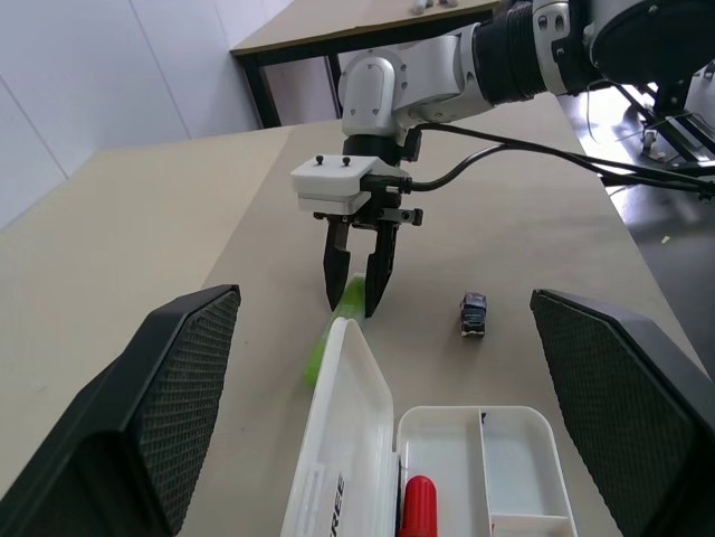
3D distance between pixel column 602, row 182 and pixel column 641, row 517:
413 millimetres
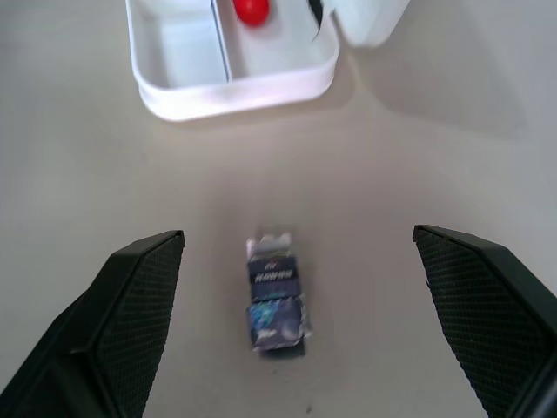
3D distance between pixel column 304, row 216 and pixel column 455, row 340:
128 millimetres
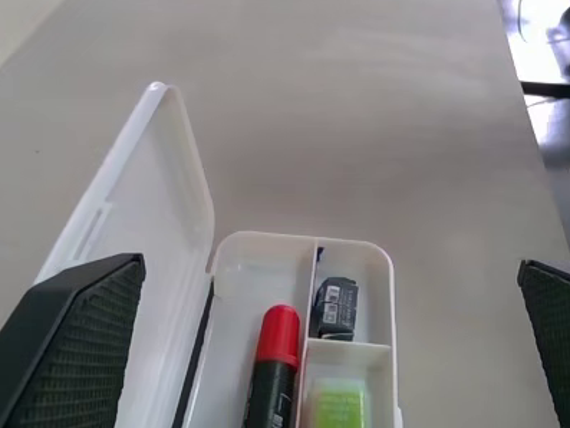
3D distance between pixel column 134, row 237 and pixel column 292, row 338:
77 millimetres
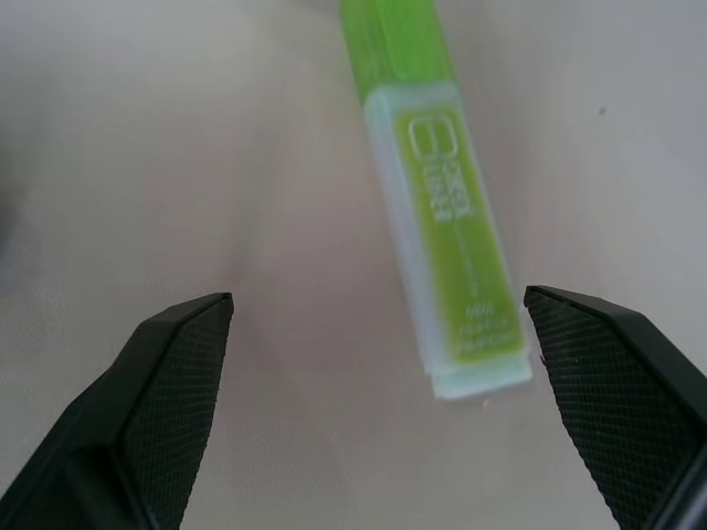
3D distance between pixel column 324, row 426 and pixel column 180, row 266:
49 millimetres
